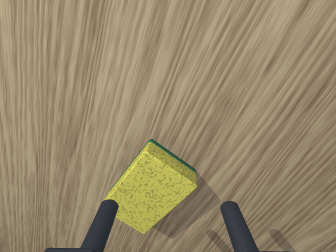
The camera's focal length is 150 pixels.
distance from the sponge at (152, 186) to the point at (19, 121): 174 millimetres
distance from the point at (327, 137) to the point at (177, 137): 147 millimetres
distance from the point at (27, 243) to the point at (285, 223): 420 millimetres
distance from the point at (274, 197) to the point at (226, 36): 186 millimetres
estimated depth of the sponge at (152, 186): 160 millimetres
